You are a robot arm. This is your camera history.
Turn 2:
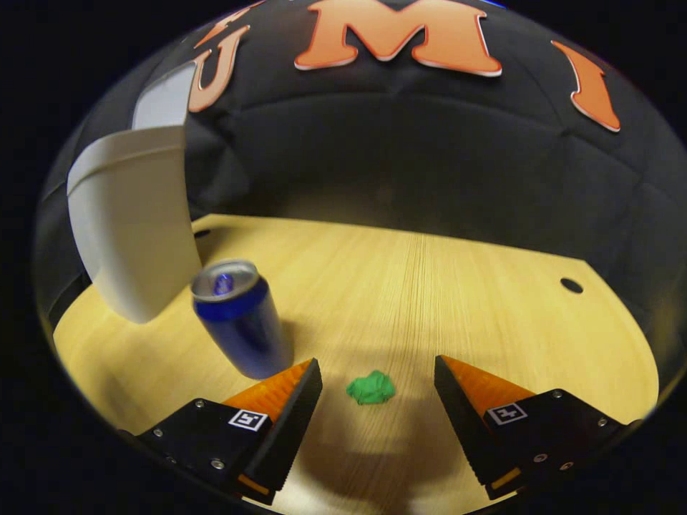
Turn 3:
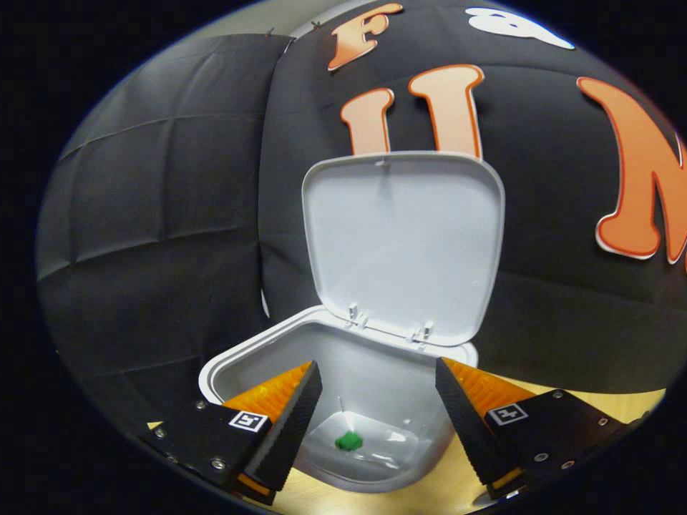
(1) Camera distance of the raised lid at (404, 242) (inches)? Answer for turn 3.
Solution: Roughly 7.6 inches from the viewpoint.
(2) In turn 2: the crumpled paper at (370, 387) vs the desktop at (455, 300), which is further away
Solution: The desktop is farther.
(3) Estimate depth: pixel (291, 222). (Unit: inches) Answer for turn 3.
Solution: About 22.3 inches from the camera.
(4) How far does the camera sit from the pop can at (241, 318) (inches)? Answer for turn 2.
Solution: The camera is 5.8 inches from the pop can at (241, 318).
